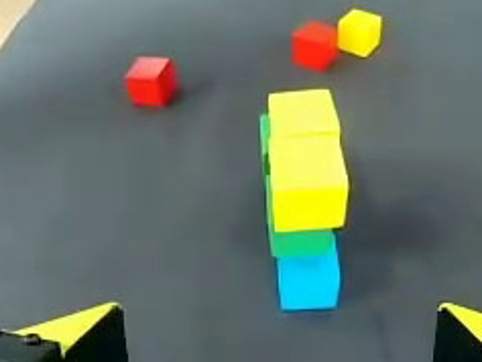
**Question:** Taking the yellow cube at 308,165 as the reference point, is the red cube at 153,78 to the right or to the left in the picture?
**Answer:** left

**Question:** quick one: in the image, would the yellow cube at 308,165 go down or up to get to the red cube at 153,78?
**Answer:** up

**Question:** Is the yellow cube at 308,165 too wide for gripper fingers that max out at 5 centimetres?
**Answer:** No.

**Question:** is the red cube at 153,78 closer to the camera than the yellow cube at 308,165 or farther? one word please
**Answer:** farther

